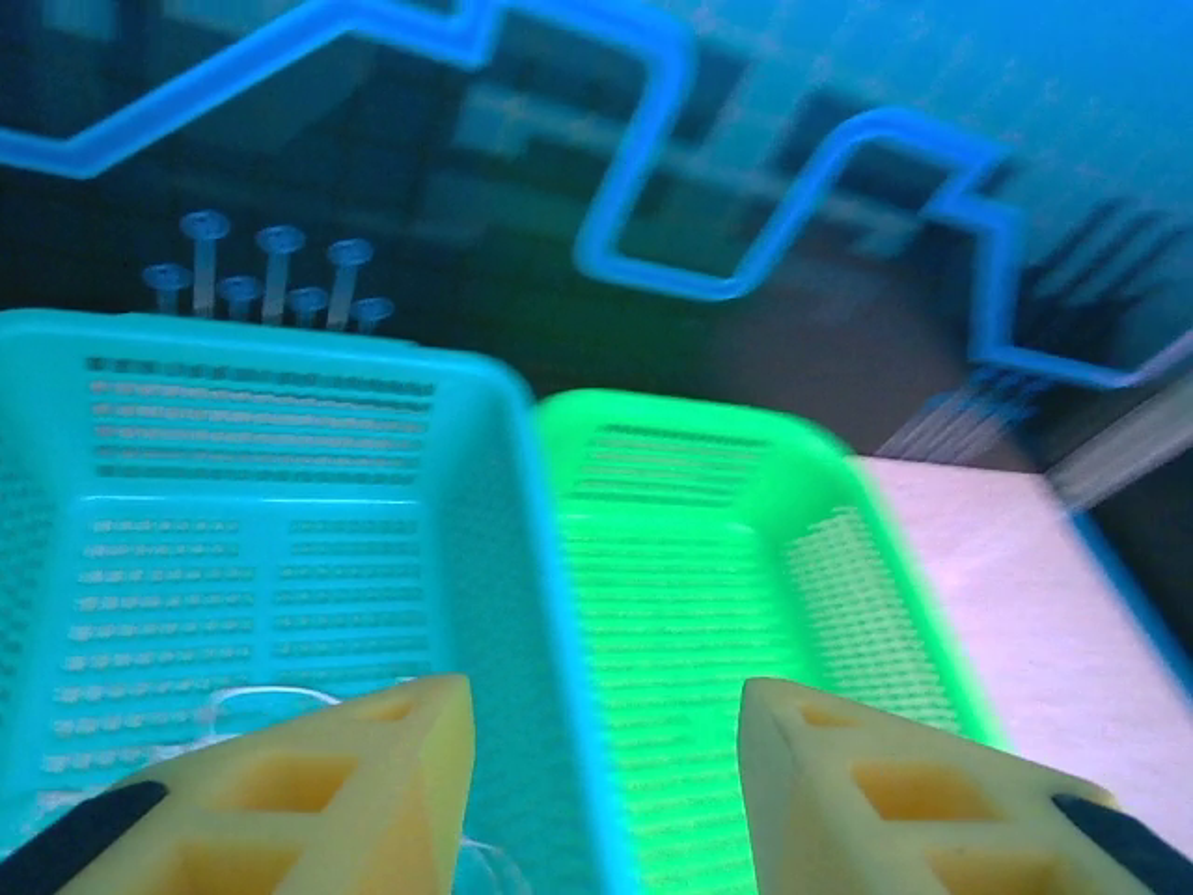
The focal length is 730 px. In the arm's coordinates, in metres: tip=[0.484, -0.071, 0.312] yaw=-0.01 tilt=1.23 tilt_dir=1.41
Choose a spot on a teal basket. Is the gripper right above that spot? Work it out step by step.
Teal basket: pixel (246, 504)
Where the gripper would land: below the image
Offset right in the image: about -0.101 m
Offset up in the image: about 0.214 m
Image right, in the arm's axes = (cos(yaw), sin(yaw)) = (cos(-0.01), sin(-0.01)) = (1.000, -0.010)
Image up, in the arm's axes = (-sin(yaw), cos(yaw)) = (0.010, 1.000)
Move = offset right * image right + offset up * image up = -0.101 * (1.000, -0.010) + 0.214 * (0.010, 1.000) = (-0.099, 0.215) m
Goal = tip + move = (0.484, -0.071) + (-0.099, 0.215) = (0.385, 0.144) m
Length of the move = sqrt((-0.099)^2 + 0.215^2) = 0.237 m
Lined up (within 0.02 m)? 0.237 >= 0.02, so no
